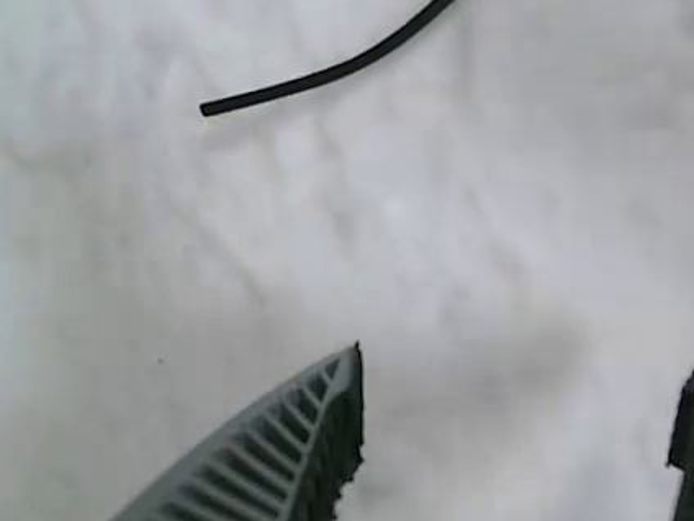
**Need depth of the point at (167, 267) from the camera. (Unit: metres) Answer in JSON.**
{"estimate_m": 0.160}

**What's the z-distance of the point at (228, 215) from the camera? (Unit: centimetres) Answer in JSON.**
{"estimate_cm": 15.6}

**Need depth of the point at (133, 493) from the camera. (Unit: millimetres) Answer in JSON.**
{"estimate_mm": 163}

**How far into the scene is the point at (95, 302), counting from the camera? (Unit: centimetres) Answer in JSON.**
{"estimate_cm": 16.4}

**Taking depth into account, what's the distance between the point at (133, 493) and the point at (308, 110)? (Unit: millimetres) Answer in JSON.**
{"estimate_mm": 88}

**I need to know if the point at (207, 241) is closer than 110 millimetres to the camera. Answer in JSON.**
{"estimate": false}

